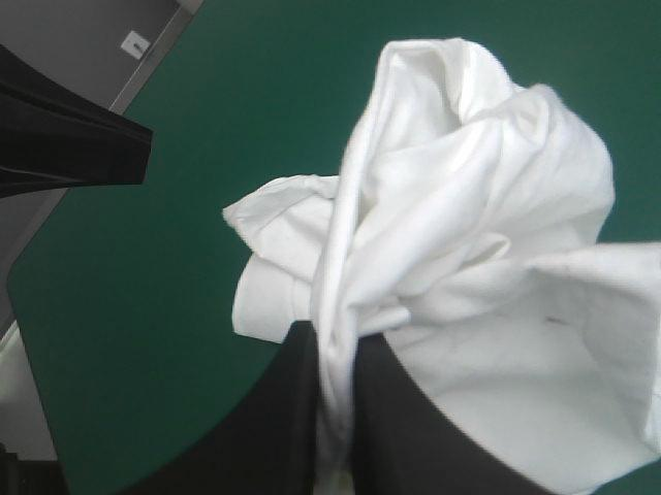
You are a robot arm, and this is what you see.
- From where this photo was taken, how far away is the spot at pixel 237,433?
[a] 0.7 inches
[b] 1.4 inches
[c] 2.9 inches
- c
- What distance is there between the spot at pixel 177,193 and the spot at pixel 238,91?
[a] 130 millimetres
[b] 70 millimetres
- a
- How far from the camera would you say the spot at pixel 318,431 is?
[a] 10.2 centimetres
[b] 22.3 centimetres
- a
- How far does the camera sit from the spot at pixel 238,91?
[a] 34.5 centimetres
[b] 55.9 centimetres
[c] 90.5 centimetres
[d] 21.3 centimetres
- b
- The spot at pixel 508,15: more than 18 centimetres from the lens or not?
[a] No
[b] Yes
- b
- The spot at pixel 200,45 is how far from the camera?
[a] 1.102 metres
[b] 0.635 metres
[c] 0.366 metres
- b
